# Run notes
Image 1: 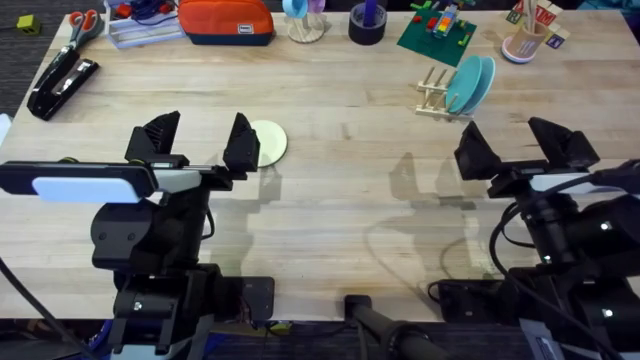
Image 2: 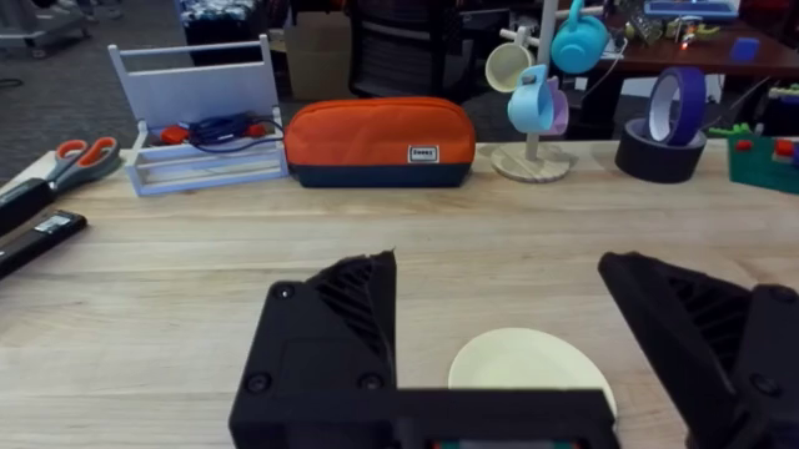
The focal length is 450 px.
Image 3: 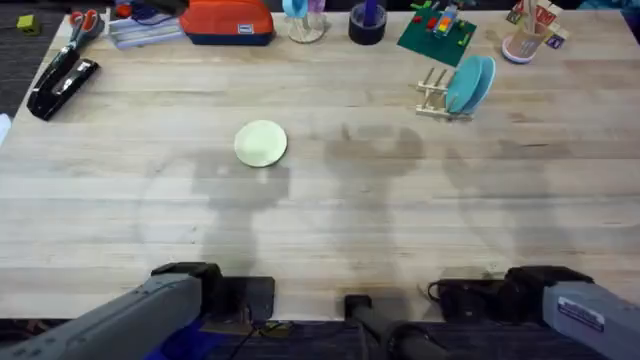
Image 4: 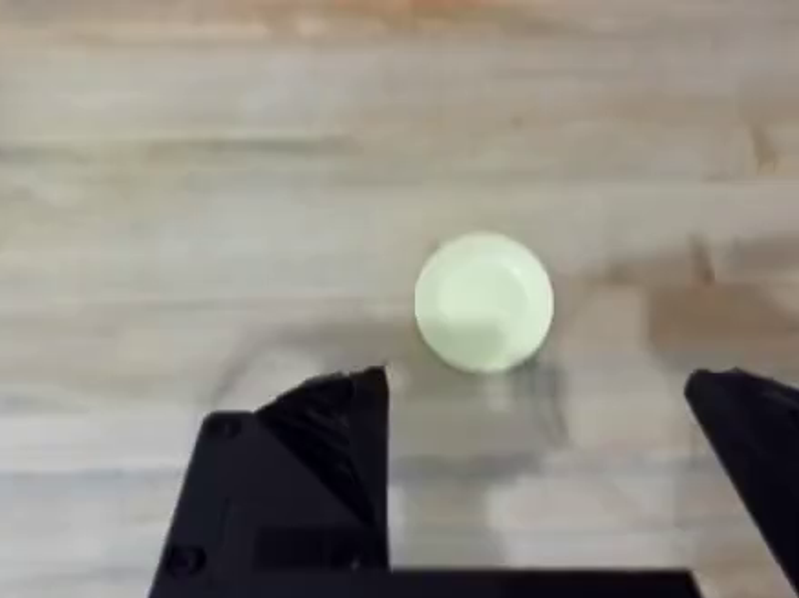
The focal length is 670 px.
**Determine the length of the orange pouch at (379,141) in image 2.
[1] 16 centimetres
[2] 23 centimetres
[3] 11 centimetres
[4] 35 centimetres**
2

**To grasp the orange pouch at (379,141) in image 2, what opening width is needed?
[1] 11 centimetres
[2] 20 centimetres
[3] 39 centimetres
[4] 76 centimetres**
1

